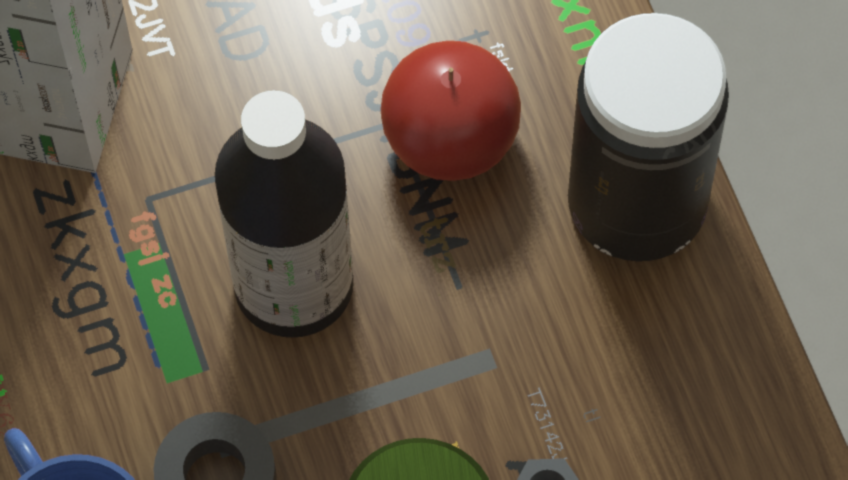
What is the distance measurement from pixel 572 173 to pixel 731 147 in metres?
1.14

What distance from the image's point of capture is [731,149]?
2.53 metres

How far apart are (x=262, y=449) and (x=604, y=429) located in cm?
17.9

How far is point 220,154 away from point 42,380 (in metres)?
0.18

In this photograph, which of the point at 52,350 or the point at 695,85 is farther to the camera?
the point at 52,350

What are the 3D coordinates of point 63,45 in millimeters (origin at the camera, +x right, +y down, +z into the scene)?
(-180, -97, 1349)

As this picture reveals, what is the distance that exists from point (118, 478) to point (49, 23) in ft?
0.74

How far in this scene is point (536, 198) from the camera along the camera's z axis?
1.46 m

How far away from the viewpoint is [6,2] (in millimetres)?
1317

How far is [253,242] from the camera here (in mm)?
1331

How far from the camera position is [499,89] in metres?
1.42

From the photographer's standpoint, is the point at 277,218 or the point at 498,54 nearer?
the point at 277,218

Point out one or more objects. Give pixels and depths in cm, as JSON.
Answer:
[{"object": "jar", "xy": [646, 136], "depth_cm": 131.9}]

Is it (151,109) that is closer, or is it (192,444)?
(192,444)

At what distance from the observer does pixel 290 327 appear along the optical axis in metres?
1.42

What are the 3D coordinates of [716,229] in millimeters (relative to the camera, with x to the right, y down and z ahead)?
(158, -6, 1455)

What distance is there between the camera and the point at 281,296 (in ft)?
4.54

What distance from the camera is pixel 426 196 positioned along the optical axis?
146.5cm
